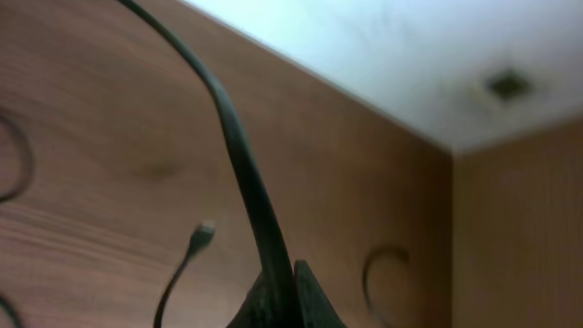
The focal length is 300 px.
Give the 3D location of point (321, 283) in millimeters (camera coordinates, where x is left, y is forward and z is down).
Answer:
(-50, 491, 195)

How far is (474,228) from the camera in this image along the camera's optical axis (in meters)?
0.642

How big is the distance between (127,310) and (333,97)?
1.572ft

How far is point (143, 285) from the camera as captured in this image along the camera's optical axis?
0.370 metres

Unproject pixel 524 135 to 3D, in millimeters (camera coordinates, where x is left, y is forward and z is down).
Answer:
(-478, 613, -59)

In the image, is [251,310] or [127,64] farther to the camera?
[127,64]

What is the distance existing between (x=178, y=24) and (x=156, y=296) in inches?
15.73

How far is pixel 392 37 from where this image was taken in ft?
1.695

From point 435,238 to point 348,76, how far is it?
0.395 m

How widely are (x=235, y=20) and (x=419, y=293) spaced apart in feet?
2.031

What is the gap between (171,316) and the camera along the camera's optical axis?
1.238ft

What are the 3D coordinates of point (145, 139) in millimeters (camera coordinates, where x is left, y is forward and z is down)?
(201, 409, -33)

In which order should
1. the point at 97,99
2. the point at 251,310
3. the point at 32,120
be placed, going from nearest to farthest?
1. the point at 251,310
2. the point at 32,120
3. the point at 97,99

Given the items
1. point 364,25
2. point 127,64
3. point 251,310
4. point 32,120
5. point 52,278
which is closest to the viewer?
point 251,310

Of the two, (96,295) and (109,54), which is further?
(109,54)

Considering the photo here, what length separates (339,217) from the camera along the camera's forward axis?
537 mm

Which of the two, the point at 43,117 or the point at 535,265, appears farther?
the point at 535,265

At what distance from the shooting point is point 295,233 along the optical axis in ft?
1.600

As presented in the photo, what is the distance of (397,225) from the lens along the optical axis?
0.602 meters

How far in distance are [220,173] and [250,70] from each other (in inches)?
7.50

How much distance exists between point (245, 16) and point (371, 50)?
0.776ft

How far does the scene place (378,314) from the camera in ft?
1.744

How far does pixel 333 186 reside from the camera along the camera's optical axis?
545 millimetres
